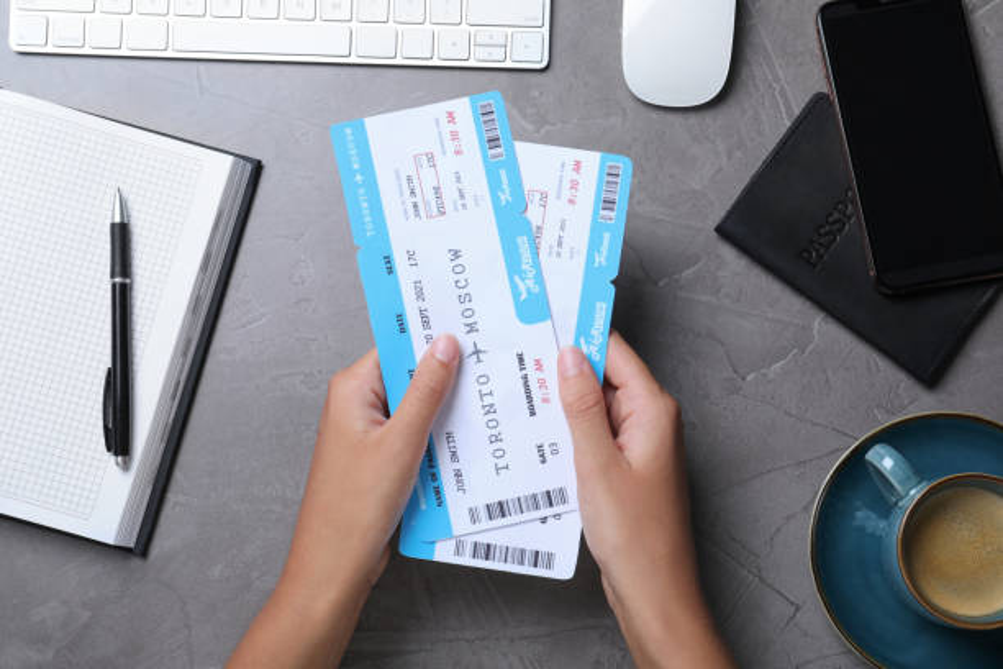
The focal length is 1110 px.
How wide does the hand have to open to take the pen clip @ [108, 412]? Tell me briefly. The pen clip @ [108, 412] is roughly 0.6 cm across.
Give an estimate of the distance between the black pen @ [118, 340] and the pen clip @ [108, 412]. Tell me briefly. Going straight from the black pen @ [118, 340] to the pen clip @ [108, 412] covers 3.7 cm.
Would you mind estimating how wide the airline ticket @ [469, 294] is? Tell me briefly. The width of the airline ticket @ [469, 294] is 8.3 cm.
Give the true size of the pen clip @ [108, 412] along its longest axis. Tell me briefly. The longest side of the pen clip @ [108, 412] is approximately 4.2 cm.
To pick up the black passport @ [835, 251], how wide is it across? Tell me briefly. The black passport @ [835, 251] is roughly 8.4 cm across.
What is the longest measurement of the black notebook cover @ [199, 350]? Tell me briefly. The estimate for the length of the black notebook cover @ [199, 350] is 21.4 cm.
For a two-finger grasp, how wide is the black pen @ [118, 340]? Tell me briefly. The black pen @ [118, 340] is approximately 1.0 cm in width.
